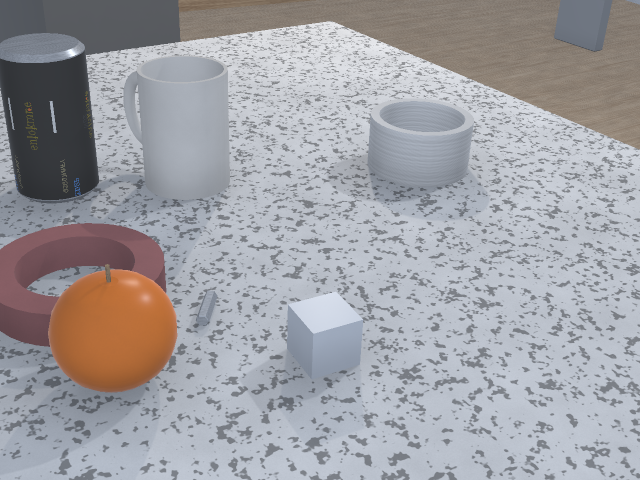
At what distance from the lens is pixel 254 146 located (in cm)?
77.7

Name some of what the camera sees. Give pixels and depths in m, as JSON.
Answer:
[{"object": "can", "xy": [49, 116], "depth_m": 0.622}]

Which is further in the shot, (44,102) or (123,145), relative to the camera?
(123,145)

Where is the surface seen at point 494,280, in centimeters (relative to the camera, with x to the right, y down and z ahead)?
(12.4, 2.9, 58.2)

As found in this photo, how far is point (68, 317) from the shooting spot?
0.432 meters

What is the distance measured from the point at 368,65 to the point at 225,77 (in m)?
0.390

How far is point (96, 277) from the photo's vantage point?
45.0 centimetres

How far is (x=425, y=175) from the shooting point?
27.82 inches

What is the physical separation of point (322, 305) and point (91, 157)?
277 mm

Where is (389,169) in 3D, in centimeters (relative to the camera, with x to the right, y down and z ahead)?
(6.1, -6.1, 71.5)

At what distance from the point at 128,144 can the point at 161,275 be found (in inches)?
10.77

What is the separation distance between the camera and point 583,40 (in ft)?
11.128

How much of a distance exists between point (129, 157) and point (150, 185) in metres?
0.076

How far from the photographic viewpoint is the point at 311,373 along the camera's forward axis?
1.568ft

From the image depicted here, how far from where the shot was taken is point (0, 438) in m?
0.429

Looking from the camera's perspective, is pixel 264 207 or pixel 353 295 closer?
pixel 353 295

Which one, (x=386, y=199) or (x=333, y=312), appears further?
(x=386, y=199)

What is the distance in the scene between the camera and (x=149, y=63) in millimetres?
671
